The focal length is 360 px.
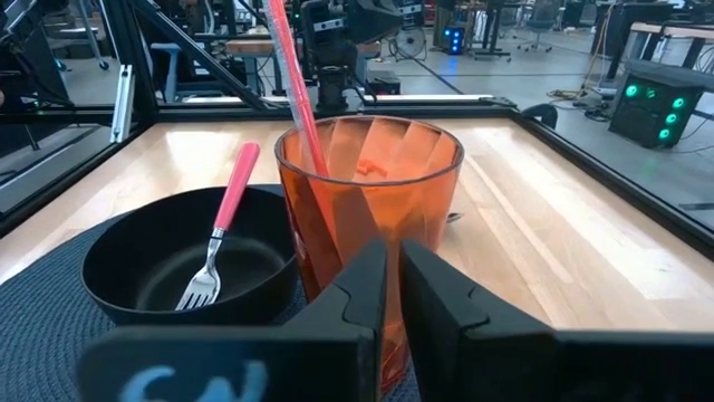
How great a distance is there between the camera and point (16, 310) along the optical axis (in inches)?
10.89

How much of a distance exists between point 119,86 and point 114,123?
78 millimetres

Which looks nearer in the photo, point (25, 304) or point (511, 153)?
point (25, 304)

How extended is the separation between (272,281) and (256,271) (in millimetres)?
87

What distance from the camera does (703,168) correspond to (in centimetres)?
263.5

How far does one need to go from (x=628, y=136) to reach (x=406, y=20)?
359.3 cm

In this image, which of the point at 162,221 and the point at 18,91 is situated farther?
the point at 18,91

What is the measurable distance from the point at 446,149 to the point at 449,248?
216 millimetres

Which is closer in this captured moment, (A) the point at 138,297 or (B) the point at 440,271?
(B) the point at 440,271

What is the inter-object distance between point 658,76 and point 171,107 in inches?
144.55

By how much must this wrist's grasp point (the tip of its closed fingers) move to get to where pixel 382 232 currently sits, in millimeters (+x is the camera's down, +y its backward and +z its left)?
(-6, -30, 1)

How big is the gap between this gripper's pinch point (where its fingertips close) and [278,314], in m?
0.199

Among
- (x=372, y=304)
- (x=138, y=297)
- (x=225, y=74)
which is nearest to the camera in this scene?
(x=372, y=304)

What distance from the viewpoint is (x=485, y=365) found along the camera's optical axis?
5.2cm

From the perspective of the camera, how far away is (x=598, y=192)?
49.2 cm

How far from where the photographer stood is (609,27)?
3.672 metres

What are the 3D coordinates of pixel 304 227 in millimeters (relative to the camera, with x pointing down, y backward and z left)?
(11, -149, 21)

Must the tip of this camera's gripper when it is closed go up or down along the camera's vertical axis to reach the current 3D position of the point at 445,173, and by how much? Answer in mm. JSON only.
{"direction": "up", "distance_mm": 29}

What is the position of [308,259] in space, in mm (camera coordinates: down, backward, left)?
(25, -155, 20)

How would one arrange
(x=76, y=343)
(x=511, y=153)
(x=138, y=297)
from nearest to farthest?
1. (x=76, y=343)
2. (x=138, y=297)
3. (x=511, y=153)

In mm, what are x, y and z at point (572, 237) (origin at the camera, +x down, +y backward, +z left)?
(41, -399, -241)

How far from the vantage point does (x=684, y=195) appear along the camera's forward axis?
2.260 m

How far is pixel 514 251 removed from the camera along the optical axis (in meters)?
0.375

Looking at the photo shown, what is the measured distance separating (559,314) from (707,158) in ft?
11.785

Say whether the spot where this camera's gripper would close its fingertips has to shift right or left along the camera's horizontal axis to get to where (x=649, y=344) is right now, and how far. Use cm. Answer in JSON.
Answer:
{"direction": "right", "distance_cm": 1.8}

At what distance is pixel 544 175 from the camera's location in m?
0.537

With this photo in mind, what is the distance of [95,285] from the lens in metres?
0.261
